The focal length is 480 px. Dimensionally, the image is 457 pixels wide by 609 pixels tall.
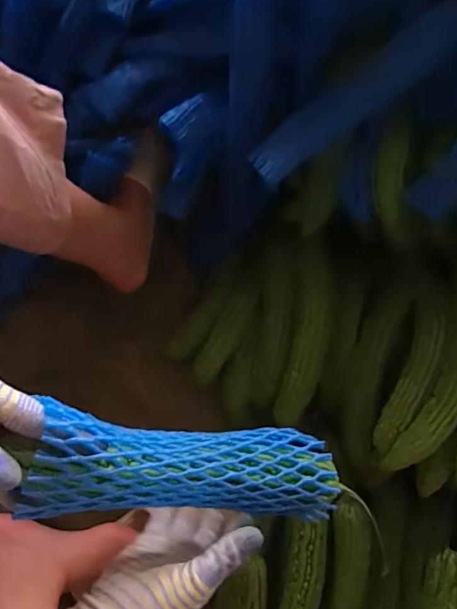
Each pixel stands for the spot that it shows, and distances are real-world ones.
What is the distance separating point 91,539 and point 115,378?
209 mm

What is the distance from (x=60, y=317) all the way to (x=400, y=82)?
0.469 meters

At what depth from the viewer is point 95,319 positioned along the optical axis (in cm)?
63.6

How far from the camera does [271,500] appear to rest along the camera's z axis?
35.3 centimetres

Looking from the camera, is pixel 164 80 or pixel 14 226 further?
pixel 164 80

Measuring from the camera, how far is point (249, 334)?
0.638 meters

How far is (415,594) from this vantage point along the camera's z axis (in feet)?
1.683

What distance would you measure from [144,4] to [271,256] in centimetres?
31.6

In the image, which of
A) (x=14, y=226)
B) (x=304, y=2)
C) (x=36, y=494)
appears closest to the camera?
(x=36, y=494)

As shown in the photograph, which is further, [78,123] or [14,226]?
[78,123]

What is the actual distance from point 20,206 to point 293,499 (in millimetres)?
345

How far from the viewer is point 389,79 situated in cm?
54.6

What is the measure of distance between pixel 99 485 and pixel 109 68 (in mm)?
515

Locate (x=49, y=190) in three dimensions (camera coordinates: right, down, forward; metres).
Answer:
(-0.173, -0.106, 0.465)

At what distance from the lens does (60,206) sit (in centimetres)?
48.3

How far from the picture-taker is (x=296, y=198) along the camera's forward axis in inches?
23.93

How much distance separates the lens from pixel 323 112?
559mm

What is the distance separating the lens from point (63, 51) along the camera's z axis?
0.612 meters

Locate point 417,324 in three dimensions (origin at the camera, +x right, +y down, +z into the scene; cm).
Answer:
(21.8, 2.8, 58.8)

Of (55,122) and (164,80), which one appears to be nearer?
(55,122)

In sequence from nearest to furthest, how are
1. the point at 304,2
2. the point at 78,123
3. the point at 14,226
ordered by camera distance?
the point at 14,226, the point at 304,2, the point at 78,123

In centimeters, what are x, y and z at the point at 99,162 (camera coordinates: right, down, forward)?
(-15.3, -16.1, 57.6)

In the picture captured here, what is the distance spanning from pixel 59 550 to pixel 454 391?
0.455 meters
